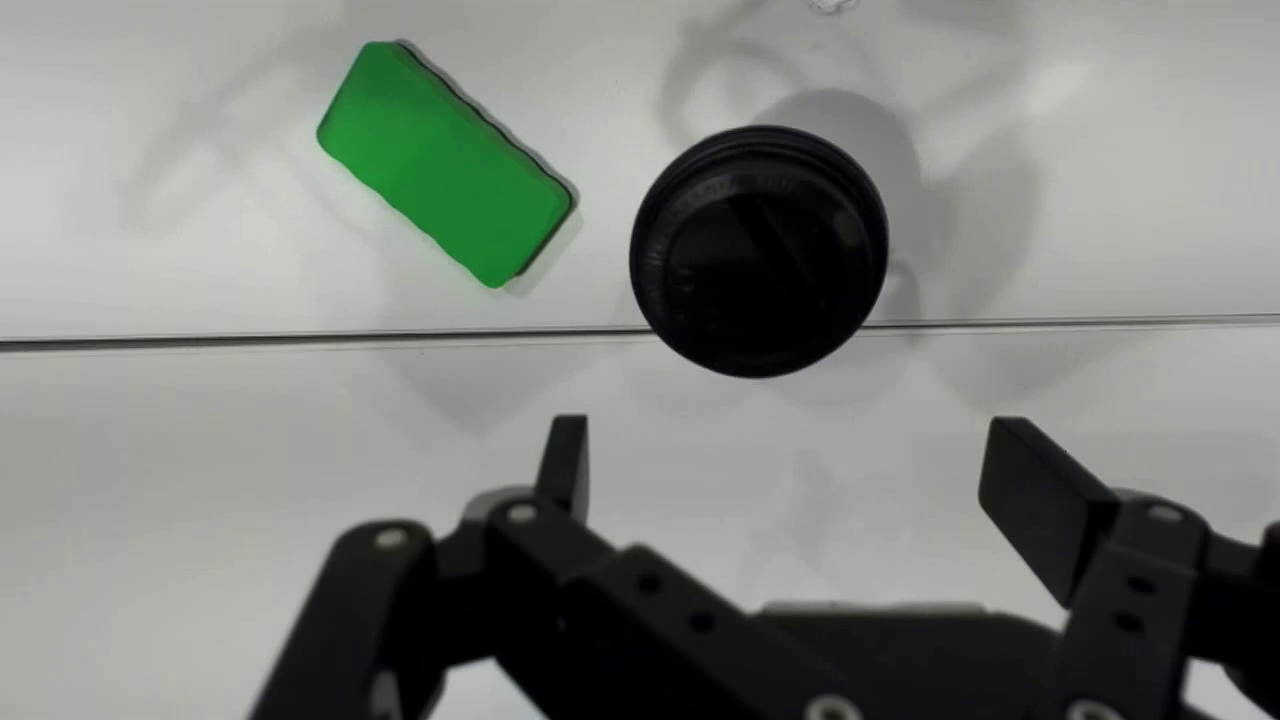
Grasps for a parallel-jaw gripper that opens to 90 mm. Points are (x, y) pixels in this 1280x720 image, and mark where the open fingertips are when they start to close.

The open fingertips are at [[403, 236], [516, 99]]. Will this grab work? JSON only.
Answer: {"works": true}

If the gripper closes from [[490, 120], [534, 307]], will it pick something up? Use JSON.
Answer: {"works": false, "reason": "finger_hits_object"}

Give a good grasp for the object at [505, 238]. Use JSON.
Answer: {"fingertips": [[408, 229], [500, 97]]}

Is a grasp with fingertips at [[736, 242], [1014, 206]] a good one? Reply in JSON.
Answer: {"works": false, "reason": "finger_hits_object"}

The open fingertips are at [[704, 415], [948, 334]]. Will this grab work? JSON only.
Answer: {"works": false, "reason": "slips"}

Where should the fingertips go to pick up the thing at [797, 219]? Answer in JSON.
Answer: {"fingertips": [[618, 226], [902, 260]]}

